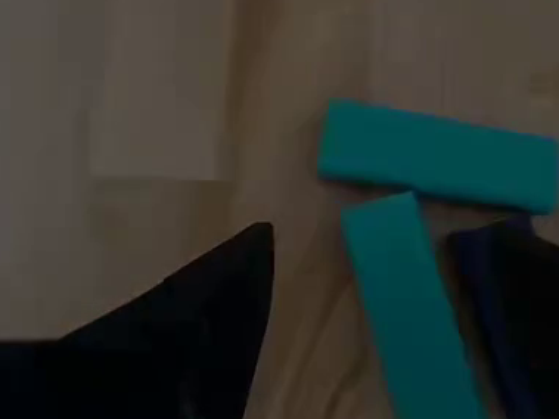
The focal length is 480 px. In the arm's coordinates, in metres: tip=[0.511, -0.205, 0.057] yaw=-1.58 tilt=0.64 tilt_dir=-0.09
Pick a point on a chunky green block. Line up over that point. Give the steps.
Chunky green block: pixel (431, 382)
Where the gripper would land: (371, 264)
Offset right in the picture ~ 0.017 m
Offset up in the picture ~ -0.033 m
Picture right, in the arm's axes = (cos(yaw), sin(yaw)) = (cos(-1.58), sin(-1.58)) = (-0.009, -1.000)
Picture up, in the arm's axes = (-sin(yaw), cos(yaw)) = (1.000, -0.009)
Move = offset right * picture right + offset up * picture up = 0.017 * (-0.009, -1.000) + (-0.033) * (1.000, -0.009) = (-0.033, -0.017) m
New position = tip + move = (0.511, -0.205) + (-0.033, -0.017) = (0.478, -0.222) m
Distance to move = sqrt((-0.033)**2 + (-0.017)**2) = 0.037 m
Lined up before moving (within 0.02 m)? 0.037 >= 0.02, so no
